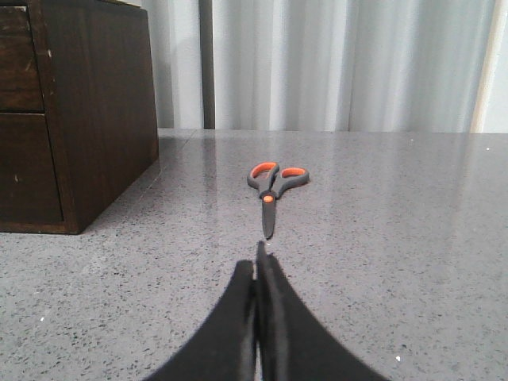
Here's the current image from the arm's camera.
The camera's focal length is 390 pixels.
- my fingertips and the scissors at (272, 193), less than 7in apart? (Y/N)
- N
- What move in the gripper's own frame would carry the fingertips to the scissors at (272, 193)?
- 0.7in right, then 3.9in down, then 12.5in forward
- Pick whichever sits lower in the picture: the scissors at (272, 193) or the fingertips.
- the fingertips
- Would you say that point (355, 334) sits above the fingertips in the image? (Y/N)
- N
